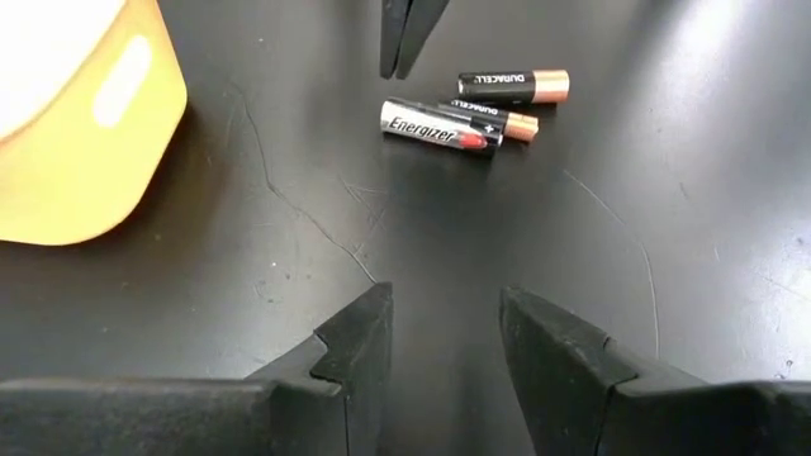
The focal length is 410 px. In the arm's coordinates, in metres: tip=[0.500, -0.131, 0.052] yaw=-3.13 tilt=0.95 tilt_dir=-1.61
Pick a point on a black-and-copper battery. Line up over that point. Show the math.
Black-and-copper battery: at (539, 86)
Going straight down, the gripper lands at: (431, 354)
Offset right in the image ≈ 0.050 m
Offset up in the image ≈ 0.114 m
Image right, in the arm's axes = (cos(yaw), sin(yaw)) = (cos(-3.13), sin(-3.13)) = (-1.000, -0.012)
Image up, in the arm's axes = (-sin(yaw), cos(yaw)) = (0.012, -1.000)
Move = offset right · image right + offset up · image up = 0.050 · (-1.000, -0.012) + 0.114 · (0.012, -1.000) = (-0.049, -0.115) m
New position = tip + move = (0.500, -0.131) + (-0.049, -0.115) = (0.451, -0.246) m
Distance to move = √((-0.049)² + (-0.115)²) = 0.125 m
Lined up already (within 0.02 m)? 0.125 ≥ 0.02, so no
